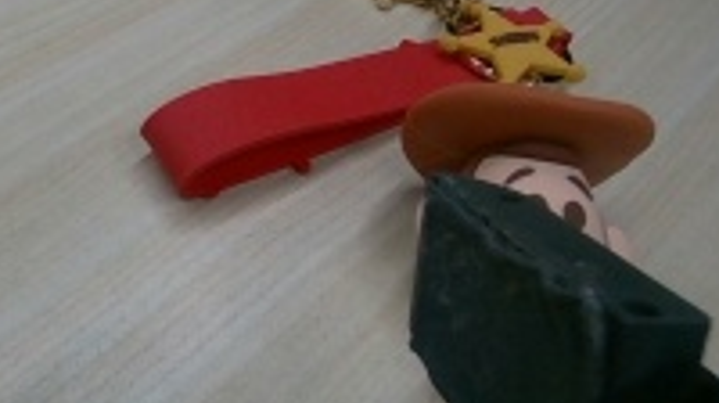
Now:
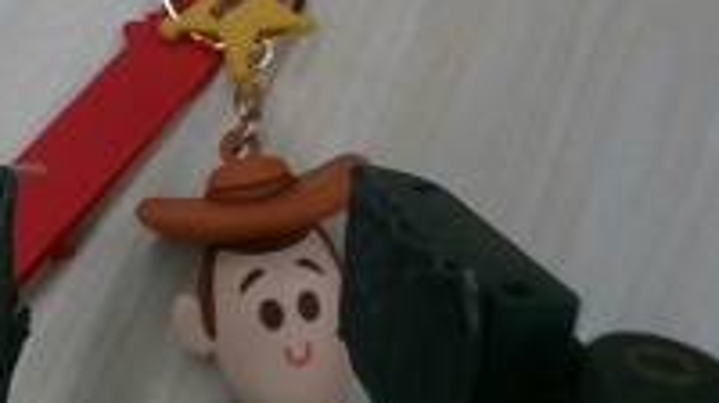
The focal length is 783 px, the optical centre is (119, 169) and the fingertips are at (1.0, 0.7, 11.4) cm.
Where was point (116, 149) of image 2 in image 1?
[374, 102]
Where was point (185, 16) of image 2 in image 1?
[464, 39]
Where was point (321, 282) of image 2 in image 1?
[586, 201]
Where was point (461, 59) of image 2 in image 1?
[713, 171]
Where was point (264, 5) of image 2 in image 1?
[539, 51]
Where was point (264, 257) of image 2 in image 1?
[538, 161]
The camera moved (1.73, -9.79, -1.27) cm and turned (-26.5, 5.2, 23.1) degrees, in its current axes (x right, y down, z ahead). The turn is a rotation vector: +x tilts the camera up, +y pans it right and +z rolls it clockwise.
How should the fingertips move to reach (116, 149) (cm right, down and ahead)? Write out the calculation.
In image 1: (374, 102)
Lens distortion: small
Without the rotation = (374, 102) rotated by (26.5, -5.2, -23.1) degrees = (204, -396)
Shift in y = -396 - 149 = -545 px
Pixels from centre = -396 - 169 = -565 px
Depth = (focal length · move down - pixels from centre · move ahead) / shift = (783 · (-9.79) - (-565) · (-1.27)) / (-545) = (-7665.57 - 717.55) / (-545) = -8383.12 / (-545) = 15.4 cm
Right of the camera = (x - centre x) · depth / focal length = (116 - 119) · 15.4 / 783 = -0.1 cm
Down from the camera = (y - centre y) · depth / focal length = (149 - 169) · 15.4 / 783 = -0.4 cm
Offset = (right, down, depth) - fingertips = (-0.1, -0.4, 15.4) - (1.0, 0.7, 11.4) = (-1.1, -1.1, 4.0) cm
Is that point where the fingertips would close? no
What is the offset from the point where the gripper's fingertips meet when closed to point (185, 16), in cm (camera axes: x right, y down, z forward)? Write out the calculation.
In image 1: (464, 39)
Lens distortion: small
Without the rotation = (464, 39) rotated by (26.5, -5.2, -23.1) degrees = (282, -529)
Shift in y = -529 - 16 = -545 px
Pixels from centre = -529 - 169 = -698 px
Depth = (focal length · move down - pixels from centre · move ahead) / shift = (783 · (-9.79) - (-698) · (-1.27)) / (-545) = (-7665.57 - 886.46) / (-545) = -8552.03 / (-545) = 15.7 cm
Right of the camera = (x - centre x) · depth / focal length = (185 - 119) · 15.7 / 783 = 1.3 cm
Down from the camera = (y - centre y) · depth / focal length = (16 - 169) · 15.7 / 783 = -3.1 cm
Offset = (right, down, depth) - fingertips = (1.3, -3.1, 15.7) - (1.0, 0.7, 11.4) = (0.3, -3.8, 4.3) cm
Is that point where the fingertips would close? no
